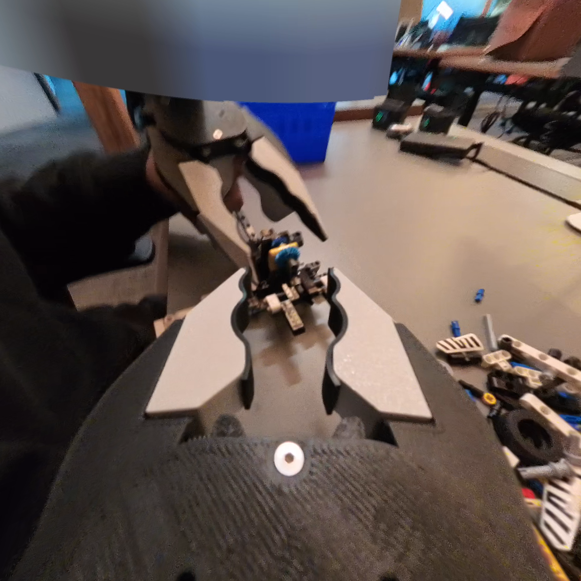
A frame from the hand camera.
Q: From the camera, how far is the spot at [562, 462], in inches?
A: Approximately 5.4in.
Q: How far back from the lens is the spot at [176, 322], in inches?
A: 3.6in or so.
Q: What's the as-the-crow-flies distance from the spot at [21, 550] to the spot at [562, 462], in inches?
A: approx 11.2in
Q: What's the 3D distance the spot at [280, 209] to the spot at [176, 322], in inches?
A: Just about 6.9in.
Q: Distance of the spot at [450, 116] from the lens, in inches?
A: Depth: 21.9in.
